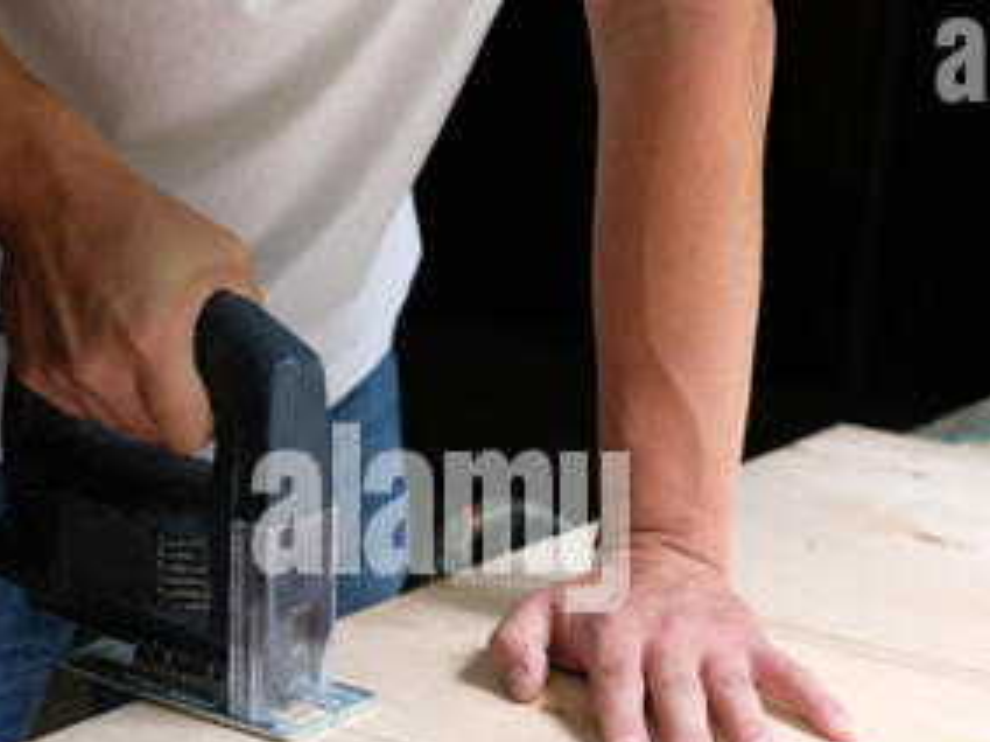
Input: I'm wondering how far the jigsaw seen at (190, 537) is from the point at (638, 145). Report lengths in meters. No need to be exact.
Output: 0.3 m.
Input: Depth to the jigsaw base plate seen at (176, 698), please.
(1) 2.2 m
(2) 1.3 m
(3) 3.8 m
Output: 2
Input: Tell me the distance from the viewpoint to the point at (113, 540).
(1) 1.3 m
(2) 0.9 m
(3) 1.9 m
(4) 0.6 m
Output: 1
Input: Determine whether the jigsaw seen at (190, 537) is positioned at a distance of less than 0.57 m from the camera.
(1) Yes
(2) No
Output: 2
